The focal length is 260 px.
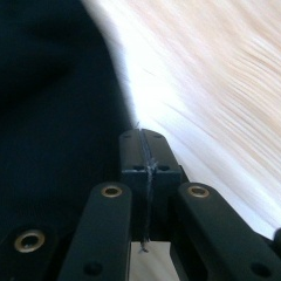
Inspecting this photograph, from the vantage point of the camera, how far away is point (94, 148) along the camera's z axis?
0.097m

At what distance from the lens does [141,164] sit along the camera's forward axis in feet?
0.264

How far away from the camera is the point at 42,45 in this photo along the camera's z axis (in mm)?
114

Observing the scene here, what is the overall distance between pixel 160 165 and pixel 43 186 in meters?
0.043

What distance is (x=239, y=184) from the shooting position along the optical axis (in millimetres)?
118

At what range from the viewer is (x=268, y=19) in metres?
0.150

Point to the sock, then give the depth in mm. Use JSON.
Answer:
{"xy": [25, 117], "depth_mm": 97}

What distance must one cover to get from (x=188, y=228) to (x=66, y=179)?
1.87 inches

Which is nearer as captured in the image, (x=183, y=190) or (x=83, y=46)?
(x=183, y=190)

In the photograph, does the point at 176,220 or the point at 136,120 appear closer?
the point at 176,220

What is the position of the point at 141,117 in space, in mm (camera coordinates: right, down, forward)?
(0, -10, 116)

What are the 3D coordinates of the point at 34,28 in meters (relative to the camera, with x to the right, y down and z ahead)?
(-0.051, -0.054, 0.118)

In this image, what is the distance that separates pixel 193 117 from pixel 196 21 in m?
0.057

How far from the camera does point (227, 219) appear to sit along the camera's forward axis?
6.3cm

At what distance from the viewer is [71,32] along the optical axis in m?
0.119

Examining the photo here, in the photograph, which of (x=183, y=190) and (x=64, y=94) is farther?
(x=64, y=94)

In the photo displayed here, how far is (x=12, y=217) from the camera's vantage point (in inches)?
3.33
